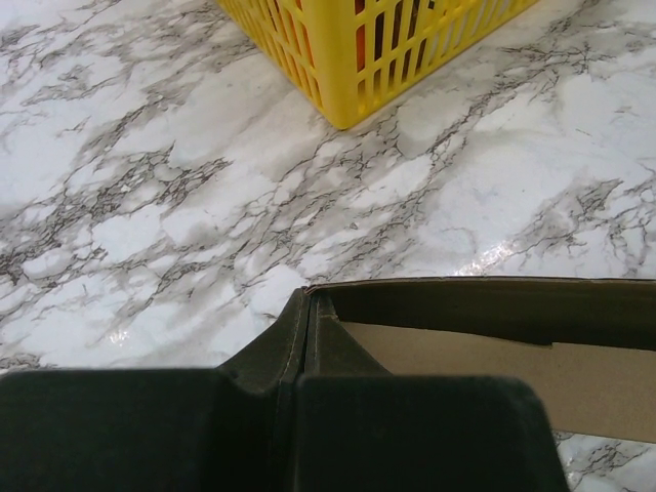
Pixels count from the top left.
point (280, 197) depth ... 32 centimetres
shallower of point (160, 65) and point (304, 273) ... point (304, 273)
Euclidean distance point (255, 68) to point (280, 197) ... 14 centimetres
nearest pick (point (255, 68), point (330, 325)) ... point (330, 325)
